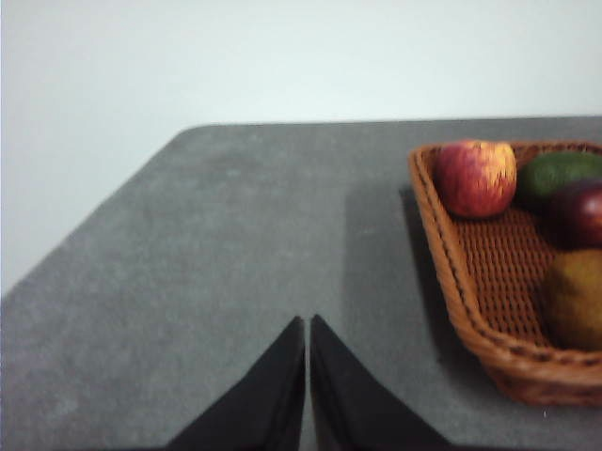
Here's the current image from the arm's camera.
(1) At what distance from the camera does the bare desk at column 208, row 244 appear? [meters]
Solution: 0.399 m
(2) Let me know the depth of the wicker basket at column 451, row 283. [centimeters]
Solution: 24.3 cm
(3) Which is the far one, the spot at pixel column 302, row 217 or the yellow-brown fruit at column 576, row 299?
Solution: the spot at pixel column 302, row 217
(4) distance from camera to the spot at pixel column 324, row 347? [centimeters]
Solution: 10.1 cm
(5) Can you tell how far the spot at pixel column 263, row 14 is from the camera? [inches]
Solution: 24.9 in
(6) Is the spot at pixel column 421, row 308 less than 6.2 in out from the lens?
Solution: no
